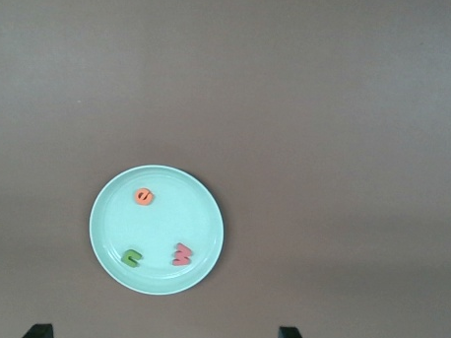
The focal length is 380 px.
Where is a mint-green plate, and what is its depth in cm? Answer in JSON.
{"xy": [182, 215], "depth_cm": 57.2}
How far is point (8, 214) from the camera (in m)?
0.601
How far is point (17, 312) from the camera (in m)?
0.636
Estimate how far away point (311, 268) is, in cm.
57.6
